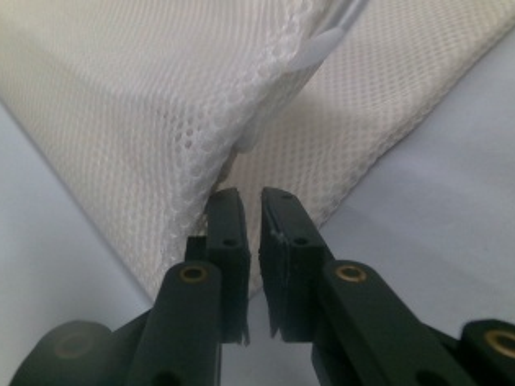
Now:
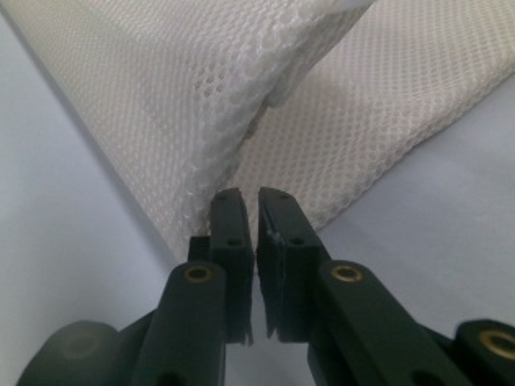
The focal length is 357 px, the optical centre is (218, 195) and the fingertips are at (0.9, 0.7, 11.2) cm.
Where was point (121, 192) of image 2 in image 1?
[104, 241]
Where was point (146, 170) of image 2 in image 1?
[127, 218]
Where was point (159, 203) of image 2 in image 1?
[143, 249]
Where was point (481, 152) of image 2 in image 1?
[446, 154]
